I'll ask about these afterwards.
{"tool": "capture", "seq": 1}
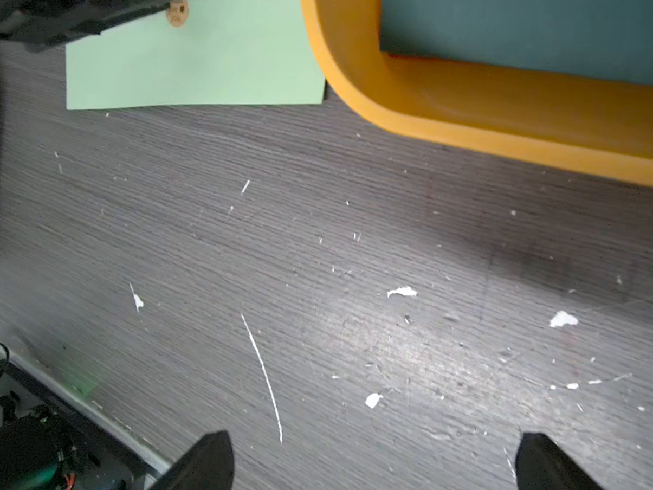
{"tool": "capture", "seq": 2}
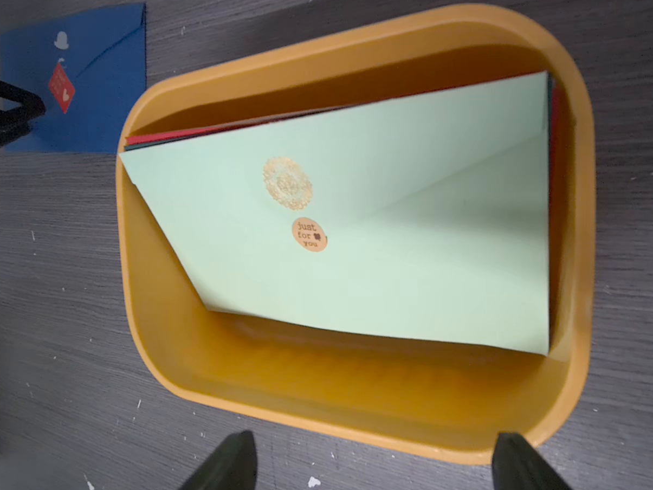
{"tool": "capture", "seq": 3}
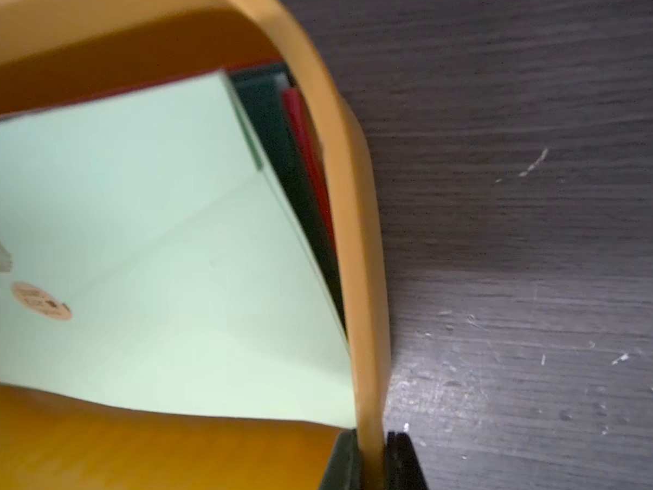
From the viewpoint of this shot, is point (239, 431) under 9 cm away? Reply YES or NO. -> NO.
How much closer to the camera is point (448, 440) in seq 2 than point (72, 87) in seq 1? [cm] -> 16.6
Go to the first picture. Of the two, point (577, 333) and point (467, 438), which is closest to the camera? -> point (577, 333)
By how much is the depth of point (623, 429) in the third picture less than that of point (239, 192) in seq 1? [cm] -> 12.0
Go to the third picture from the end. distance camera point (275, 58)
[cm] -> 21.2
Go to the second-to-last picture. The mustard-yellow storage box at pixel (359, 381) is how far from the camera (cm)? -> 19.5
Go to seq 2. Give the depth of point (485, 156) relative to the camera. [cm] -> 12.4
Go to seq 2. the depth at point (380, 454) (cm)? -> 23.4
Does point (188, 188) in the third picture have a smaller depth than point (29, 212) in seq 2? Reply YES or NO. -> YES.
